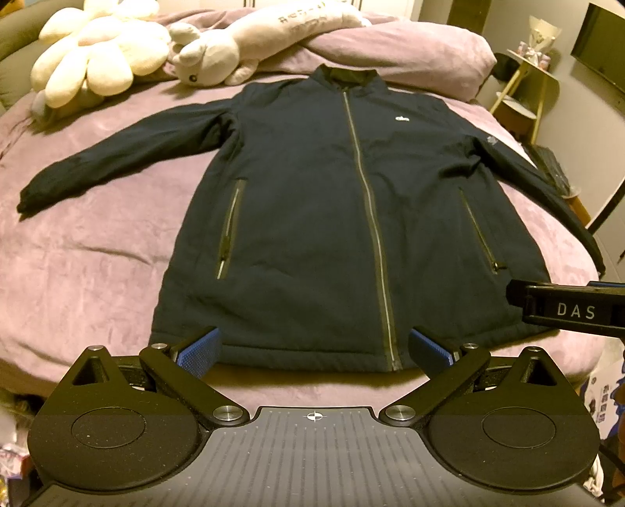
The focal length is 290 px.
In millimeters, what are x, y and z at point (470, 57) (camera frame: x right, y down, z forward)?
(485, -626, 648)

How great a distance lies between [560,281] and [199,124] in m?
0.690

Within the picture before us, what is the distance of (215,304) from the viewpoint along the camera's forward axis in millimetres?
278

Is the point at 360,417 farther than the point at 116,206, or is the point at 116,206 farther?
the point at 116,206

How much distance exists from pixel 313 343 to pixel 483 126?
774 mm

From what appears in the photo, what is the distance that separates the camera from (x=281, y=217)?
35.8 centimetres

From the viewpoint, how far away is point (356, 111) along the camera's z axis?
575mm

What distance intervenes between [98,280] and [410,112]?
0.669 m

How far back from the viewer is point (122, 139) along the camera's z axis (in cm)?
44.0

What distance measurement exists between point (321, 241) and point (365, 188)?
12.4 cm

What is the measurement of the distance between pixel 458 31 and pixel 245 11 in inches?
27.46

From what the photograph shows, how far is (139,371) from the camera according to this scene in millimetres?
81

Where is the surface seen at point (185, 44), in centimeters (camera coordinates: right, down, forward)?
(-32.8, -55.1, 54.7)

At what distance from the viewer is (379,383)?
27.5 cm

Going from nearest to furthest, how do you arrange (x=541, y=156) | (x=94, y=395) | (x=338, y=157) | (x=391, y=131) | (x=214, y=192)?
(x=94, y=395) → (x=214, y=192) → (x=338, y=157) → (x=391, y=131) → (x=541, y=156)

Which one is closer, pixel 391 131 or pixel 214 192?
pixel 214 192

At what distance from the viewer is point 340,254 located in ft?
1.105

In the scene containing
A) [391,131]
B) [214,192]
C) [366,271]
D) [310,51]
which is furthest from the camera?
[310,51]

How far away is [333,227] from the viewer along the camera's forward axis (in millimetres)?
359

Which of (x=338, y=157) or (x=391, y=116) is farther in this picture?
(x=391, y=116)

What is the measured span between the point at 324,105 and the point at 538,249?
509 millimetres

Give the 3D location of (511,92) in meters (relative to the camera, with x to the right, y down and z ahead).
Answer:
(1.633, -1.370, 1.701)

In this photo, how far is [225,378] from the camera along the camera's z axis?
10.33 inches
